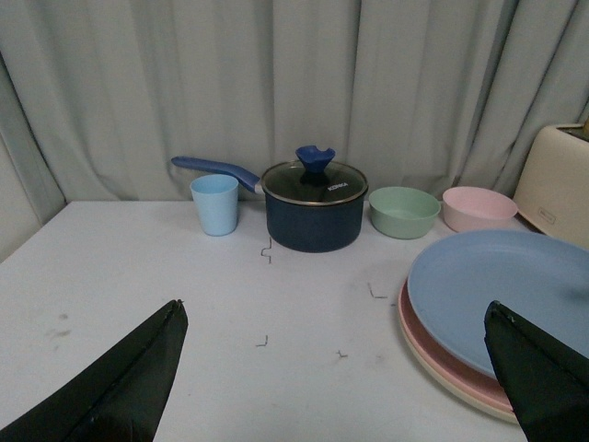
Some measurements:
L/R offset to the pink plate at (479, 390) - Right by 0.159 m.
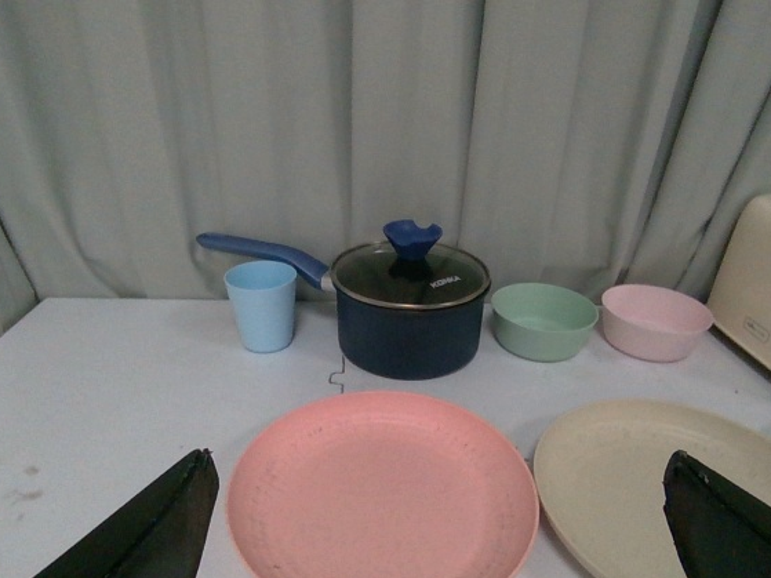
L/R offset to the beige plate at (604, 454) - Right by 0.185 m.
